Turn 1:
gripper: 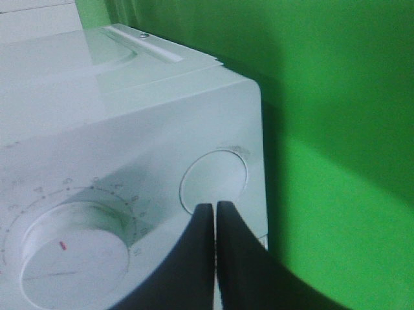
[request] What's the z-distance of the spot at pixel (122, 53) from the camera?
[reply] approx. 8.8 inches
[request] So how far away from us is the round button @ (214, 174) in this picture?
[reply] approx. 5.8 inches
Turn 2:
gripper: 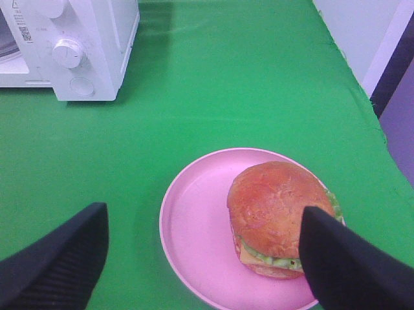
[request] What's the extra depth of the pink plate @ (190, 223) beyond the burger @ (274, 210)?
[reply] approx. 3.4 inches
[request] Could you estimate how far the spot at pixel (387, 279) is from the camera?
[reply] approx. 2.9 inches
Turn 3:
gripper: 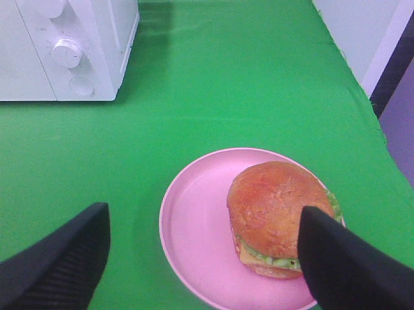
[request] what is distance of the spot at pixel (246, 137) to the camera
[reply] approx. 19.1 inches
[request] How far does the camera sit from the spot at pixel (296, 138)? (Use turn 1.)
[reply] approx. 6.1 inches
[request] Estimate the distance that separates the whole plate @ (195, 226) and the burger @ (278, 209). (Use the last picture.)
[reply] approx. 4.8 inches
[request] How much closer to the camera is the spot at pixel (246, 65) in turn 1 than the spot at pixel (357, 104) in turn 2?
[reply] 14.1 inches
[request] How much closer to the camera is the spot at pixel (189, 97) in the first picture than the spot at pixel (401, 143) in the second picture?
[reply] 40.4 inches
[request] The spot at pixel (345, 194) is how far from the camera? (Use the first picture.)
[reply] approx. 5.3 inches
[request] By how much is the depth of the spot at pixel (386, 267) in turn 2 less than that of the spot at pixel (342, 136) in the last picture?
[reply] 16.0 inches
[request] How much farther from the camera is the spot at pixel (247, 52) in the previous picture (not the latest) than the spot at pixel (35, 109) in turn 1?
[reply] 20.2 inches
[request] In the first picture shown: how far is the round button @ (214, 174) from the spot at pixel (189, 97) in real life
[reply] approx. 1.5 inches
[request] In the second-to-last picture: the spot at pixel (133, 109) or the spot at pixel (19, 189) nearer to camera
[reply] the spot at pixel (19, 189)
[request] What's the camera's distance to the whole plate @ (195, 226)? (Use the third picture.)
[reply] approx. 14.9 inches
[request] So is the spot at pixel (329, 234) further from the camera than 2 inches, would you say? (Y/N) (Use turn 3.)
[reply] Y
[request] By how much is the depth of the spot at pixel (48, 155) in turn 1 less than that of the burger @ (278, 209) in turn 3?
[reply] 7.1 inches
